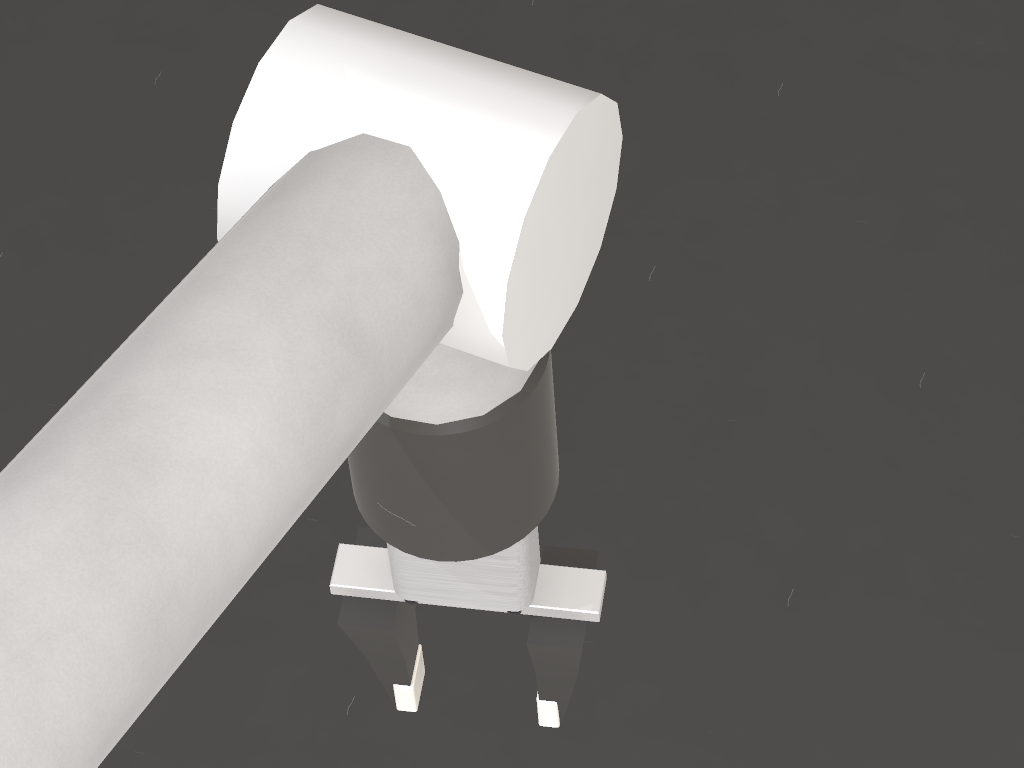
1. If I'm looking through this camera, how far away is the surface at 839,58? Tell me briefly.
9.4 ft.
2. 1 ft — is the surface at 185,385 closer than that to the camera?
no
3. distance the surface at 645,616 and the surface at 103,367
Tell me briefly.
Straight line: 5.7 ft.
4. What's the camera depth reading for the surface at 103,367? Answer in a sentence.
I'd say 2.5 ft.
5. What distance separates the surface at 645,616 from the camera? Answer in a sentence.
Its depth is about 8.1 ft.
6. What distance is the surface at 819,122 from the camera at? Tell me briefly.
9.2 ft.
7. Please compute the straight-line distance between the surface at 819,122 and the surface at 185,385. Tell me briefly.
About 7.0 ft apart.
